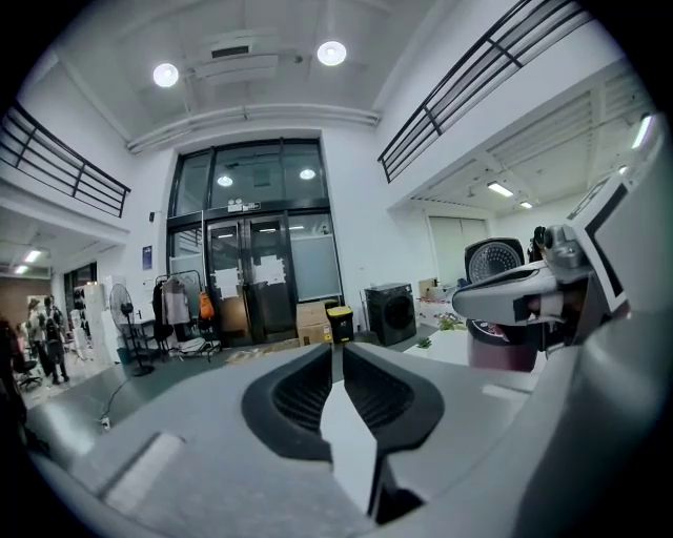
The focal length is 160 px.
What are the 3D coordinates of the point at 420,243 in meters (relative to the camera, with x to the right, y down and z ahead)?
(1.988, -0.537, 3.322)

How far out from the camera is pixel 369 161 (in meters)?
3.162

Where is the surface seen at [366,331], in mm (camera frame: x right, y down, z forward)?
(533, 1035, 2381)

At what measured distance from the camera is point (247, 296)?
269.6 centimetres

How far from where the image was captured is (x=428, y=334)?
7.084ft

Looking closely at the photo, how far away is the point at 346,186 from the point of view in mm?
2996

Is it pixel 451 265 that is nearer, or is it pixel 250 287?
pixel 250 287

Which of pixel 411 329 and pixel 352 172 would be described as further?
pixel 352 172

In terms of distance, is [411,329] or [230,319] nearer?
[411,329]

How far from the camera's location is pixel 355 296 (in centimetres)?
289.0

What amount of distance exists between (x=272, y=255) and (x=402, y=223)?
9.118 feet

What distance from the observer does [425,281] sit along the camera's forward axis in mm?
3236

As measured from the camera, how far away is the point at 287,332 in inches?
110.89

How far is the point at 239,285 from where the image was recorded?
2.673 metres

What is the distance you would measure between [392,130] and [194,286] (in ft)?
16.512

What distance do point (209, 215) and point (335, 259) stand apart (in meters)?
2.658

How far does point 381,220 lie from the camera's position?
311.3 cm

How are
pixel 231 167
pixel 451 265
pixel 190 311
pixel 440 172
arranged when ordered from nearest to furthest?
pixel 440 172 < pixel 190 311 < pixel 231 167 < pixel 451 265

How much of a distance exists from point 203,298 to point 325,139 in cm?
398.7

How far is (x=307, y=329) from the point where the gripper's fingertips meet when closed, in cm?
216.9

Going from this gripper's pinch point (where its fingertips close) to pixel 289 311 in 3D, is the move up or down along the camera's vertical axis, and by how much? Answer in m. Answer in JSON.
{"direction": "down", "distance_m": 0.795}

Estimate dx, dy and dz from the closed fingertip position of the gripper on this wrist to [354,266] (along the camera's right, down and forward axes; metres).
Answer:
(0.401, -0.060, 2.816)

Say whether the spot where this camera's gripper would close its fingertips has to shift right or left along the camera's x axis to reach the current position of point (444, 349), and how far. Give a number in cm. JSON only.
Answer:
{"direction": "right", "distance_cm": 47.7}

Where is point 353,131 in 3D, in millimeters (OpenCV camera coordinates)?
(509, -3293, 3143)

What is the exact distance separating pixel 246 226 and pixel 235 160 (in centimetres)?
169.9

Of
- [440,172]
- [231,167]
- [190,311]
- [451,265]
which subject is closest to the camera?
[440,172]

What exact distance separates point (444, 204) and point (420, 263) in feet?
6.544
